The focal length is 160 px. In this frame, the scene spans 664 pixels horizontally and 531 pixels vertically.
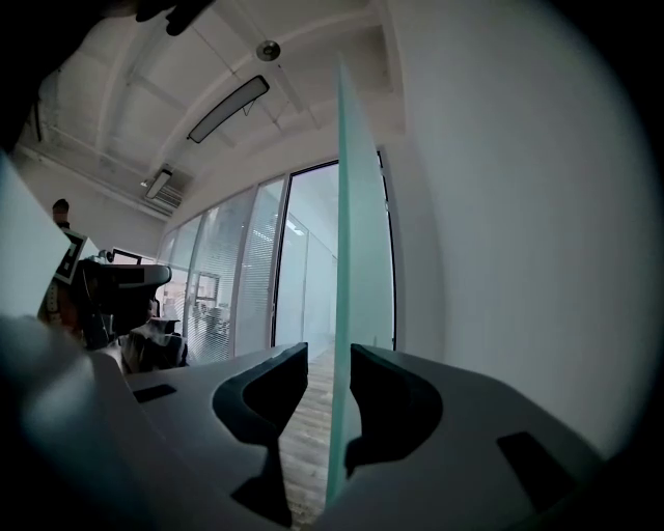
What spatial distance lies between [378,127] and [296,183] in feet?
3.21

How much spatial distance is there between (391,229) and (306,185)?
90.3 centimetres

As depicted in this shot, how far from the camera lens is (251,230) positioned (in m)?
1.45

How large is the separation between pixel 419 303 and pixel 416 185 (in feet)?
2.63

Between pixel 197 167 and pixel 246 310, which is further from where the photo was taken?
pixel 197 167

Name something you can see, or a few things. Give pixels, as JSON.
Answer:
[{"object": "dark office chair", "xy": [125, 291]}]

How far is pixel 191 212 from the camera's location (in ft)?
7.26

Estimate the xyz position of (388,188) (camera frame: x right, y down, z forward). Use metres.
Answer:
(0.417, -0.568, 1.022)

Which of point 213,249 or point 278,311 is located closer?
point 278,311

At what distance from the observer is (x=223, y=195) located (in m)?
1.83

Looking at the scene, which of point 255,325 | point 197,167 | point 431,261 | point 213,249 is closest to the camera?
point 431,261

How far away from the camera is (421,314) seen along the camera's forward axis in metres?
0.80

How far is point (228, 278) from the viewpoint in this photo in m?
1.44

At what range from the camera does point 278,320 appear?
1220 mm

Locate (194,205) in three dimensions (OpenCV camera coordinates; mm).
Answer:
(-2482, -1117, 2223)

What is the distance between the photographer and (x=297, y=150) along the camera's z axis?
1.48 m

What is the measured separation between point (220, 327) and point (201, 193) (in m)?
2.44

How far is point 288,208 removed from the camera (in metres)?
1.38
